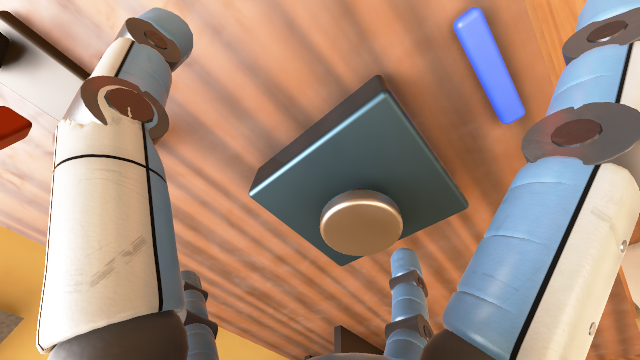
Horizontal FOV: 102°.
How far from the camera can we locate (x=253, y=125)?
0.243 meters

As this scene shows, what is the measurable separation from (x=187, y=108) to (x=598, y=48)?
257 millimetres

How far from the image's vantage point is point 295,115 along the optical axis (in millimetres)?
235

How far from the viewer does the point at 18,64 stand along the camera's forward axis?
8.16 inches

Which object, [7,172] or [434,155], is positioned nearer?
[434,155]

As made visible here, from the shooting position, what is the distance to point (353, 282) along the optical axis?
1.279ft

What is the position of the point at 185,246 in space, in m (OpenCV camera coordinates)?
(-0.184, 0.091, 0.356)

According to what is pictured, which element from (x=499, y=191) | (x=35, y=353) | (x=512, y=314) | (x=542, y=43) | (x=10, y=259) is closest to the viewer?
(x=512, y=314)

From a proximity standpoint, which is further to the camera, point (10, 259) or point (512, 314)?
point (10, 259)

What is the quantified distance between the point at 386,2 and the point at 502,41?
9.2cm

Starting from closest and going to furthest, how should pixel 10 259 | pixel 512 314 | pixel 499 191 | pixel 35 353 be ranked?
1. pixel 512 314
2. pixel 499 191
3. pixel 35 353
4. pixel 10 259

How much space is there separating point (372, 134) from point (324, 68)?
68 millimetres

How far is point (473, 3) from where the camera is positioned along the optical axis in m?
0.180

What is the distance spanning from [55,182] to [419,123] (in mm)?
238

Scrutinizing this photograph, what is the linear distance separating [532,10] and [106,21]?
13.24 inches

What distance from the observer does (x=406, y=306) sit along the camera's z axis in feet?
0.430

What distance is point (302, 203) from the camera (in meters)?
0.238

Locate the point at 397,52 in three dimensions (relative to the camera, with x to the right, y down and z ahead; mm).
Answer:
(60, -98, 201)

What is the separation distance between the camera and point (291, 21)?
0.628ft

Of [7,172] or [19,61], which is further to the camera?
[7,172]

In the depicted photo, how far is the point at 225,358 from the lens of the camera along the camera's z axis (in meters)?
1.109

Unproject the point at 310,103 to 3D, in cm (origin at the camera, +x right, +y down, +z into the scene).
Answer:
(-0.8, -6.7, 22.8)

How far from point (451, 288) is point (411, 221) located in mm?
217
